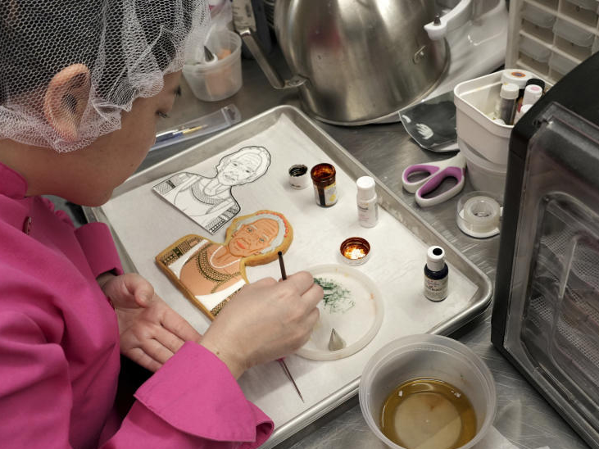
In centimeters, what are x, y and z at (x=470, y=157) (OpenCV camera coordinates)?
(28, -11, 96)

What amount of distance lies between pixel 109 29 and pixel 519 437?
67 centimetres

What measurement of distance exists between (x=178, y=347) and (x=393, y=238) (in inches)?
16.3

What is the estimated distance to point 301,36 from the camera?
1.16 meters

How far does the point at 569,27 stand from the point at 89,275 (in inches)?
33.7

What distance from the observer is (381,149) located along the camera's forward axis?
1182mm

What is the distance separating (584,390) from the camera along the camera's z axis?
69cm

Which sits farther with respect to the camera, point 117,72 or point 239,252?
point 239,252

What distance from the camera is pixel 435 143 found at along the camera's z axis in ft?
3.74

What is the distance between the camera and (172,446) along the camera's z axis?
631 millimetres

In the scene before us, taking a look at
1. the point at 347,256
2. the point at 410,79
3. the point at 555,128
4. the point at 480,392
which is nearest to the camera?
the point at 555,128

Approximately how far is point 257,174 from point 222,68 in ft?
1.18

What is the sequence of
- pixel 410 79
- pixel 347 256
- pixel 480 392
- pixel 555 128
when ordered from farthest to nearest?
pixel 410 79
pixel 347 256
pixel 480 392
pixel 555 128

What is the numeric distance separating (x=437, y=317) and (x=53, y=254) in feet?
1.80

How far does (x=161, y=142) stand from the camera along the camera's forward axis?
1.31m

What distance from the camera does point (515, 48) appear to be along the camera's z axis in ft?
3.56

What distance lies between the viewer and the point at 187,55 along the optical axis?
692 mm

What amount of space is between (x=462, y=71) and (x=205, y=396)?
0.90 m

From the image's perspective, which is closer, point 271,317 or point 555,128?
point 555,128

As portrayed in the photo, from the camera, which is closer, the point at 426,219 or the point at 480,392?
the point at 480,392

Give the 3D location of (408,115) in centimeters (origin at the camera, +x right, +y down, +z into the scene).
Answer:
(22, -22, 120)

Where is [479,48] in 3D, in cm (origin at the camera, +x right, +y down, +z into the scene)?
(39, -38, 127)

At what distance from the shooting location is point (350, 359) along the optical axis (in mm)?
844
